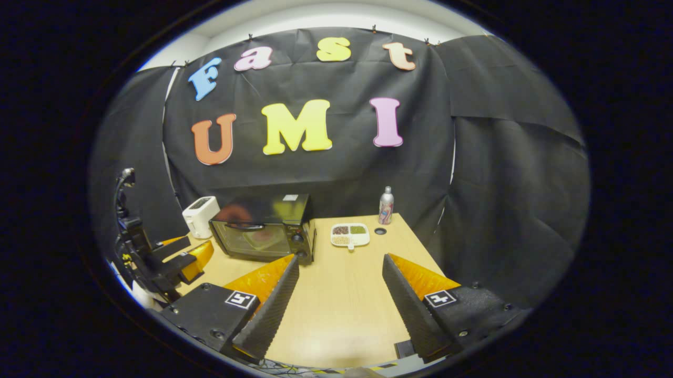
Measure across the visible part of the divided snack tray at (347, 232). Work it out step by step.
True size ≈ 15.7 cm
Edges: (330, 234), (368, 234)
Size in pixels = 368 − 330 = 38 px
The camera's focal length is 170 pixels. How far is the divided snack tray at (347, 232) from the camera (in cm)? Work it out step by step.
Distance = focal length × true size / size in pixels = 170 × 15.7 / 38 = 70.2 cm
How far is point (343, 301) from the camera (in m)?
0.37
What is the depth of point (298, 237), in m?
0.47
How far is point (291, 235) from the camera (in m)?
0.47
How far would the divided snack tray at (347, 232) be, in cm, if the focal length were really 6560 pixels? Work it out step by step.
Distance = focal length × true size / size in pixels = 6560 × 15.7 / 38 = 2710.3 cm
